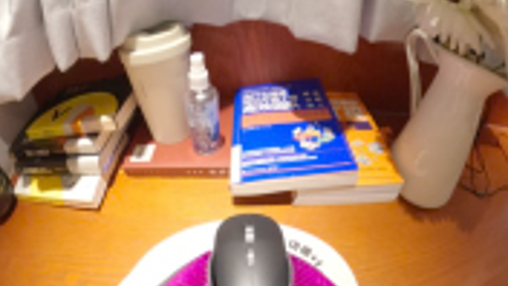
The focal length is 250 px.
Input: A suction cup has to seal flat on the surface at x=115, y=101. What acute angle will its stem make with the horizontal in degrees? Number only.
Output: 89
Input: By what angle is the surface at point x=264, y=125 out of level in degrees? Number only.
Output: 7
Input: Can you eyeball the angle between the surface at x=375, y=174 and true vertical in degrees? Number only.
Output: 89
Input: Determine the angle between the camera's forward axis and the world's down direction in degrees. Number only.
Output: 48
